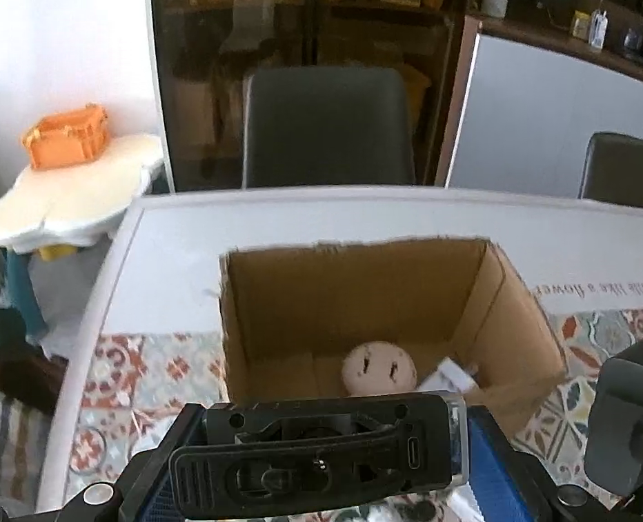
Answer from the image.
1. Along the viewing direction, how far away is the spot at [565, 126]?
1071 millimetres.
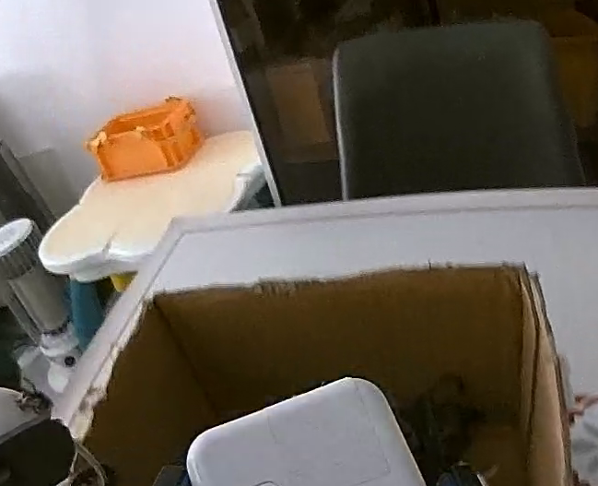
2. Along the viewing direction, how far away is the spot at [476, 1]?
1091 millimetres.
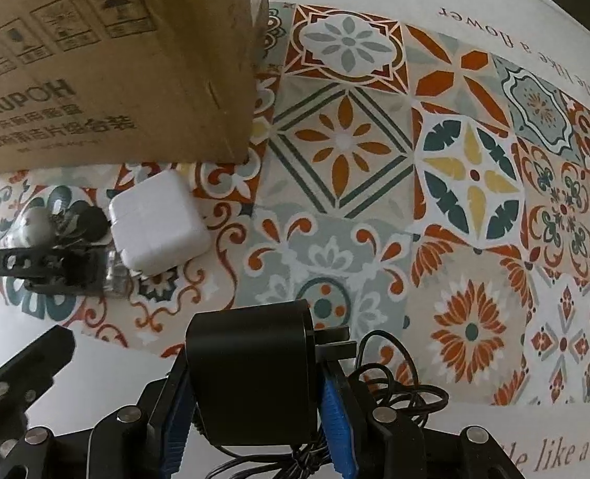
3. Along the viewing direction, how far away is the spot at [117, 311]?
159 millimetres.
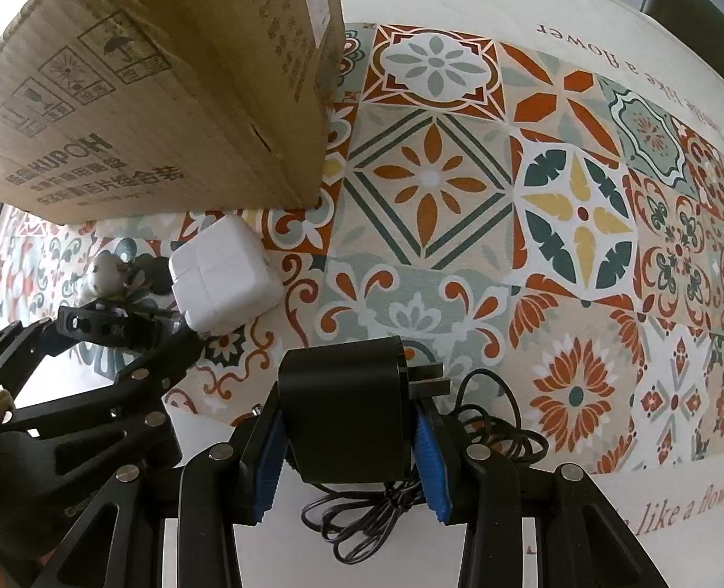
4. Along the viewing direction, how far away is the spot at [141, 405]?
94 millimetres.
